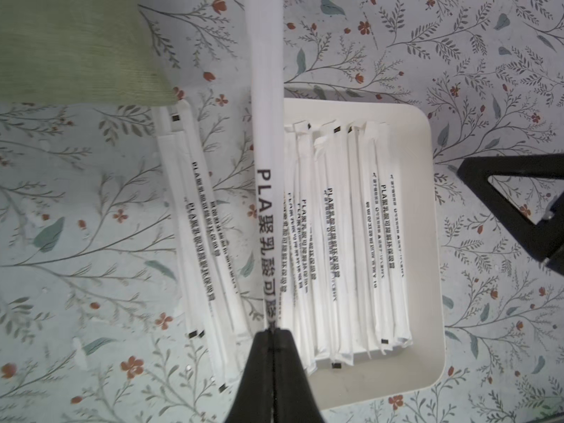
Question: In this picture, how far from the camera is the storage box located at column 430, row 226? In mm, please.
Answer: 253 millimetres

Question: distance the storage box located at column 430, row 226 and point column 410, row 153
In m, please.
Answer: 0.078 metres

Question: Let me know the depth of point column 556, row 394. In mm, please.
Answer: 322 millimetres

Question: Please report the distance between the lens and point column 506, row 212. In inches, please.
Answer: 6.7 inches

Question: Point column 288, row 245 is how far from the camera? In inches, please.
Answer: 9.3 inches

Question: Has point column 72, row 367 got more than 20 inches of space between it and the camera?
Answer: no

